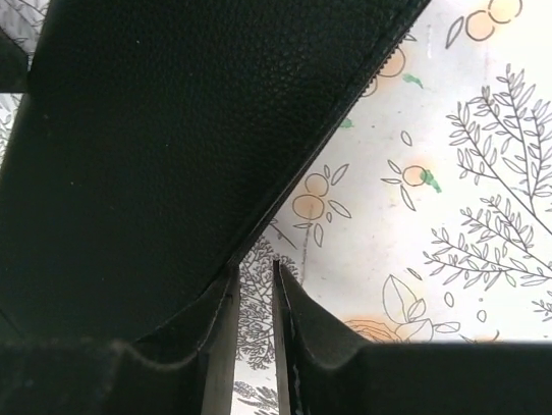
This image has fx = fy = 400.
Report the depth value at the surface at (545, 360). [mm] Answer in JSON. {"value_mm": 34}
Need to know how much deeper the surface at (126, 197) is than the surface at (337, 404). [mm] Answer in JSON. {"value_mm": 99}
Could you check if the surface at (163, 350) is closer to the camera than 30 mm? Answer in JSON. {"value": false}
Could you estimate how far the surface at (504, 131) is from the camera, in mm? Answer in JSON. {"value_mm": 140}
